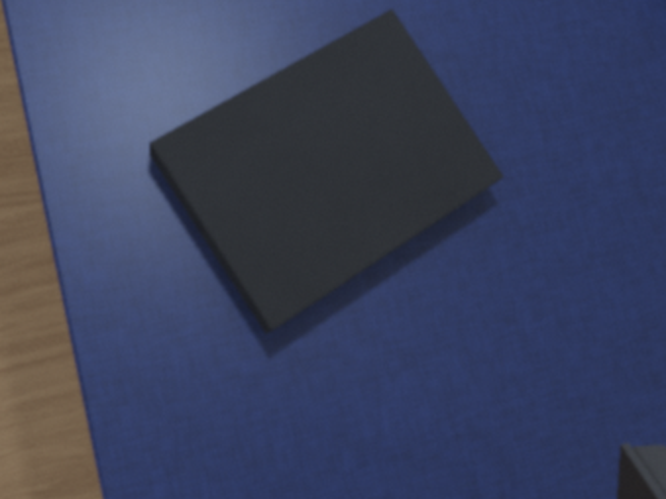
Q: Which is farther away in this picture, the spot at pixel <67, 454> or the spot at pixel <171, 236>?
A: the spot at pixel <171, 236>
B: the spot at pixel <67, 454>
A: B: the spot at pixel <67, 454>
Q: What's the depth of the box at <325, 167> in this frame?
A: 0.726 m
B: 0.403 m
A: B: 0.403 m
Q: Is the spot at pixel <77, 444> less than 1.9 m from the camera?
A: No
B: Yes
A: B: Yes
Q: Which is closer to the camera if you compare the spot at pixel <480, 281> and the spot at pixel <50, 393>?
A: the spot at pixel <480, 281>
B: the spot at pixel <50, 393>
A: A: the spot at pixel <480, 281>
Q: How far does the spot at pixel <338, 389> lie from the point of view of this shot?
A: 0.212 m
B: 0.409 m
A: B: 0.409 m
